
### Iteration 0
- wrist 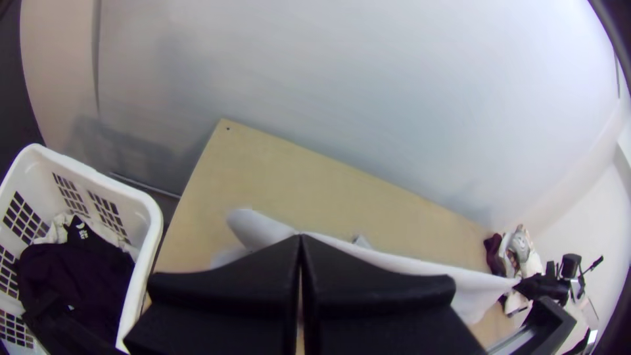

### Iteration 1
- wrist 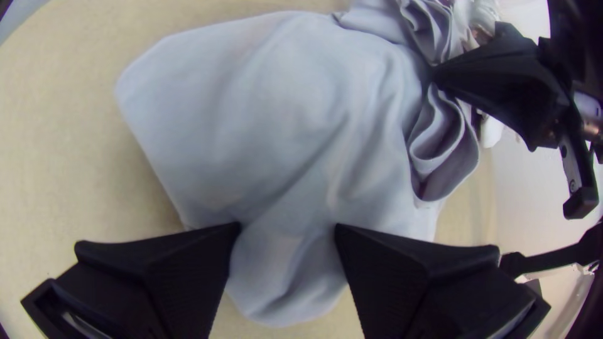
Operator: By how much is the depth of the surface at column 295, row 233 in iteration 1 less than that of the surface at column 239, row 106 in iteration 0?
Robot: 14.0 inches
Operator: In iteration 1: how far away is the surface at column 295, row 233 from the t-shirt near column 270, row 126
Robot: 2.1 inches
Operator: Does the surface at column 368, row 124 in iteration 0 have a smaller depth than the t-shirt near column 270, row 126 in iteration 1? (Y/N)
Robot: N
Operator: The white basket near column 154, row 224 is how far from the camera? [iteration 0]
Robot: 10.7 inches
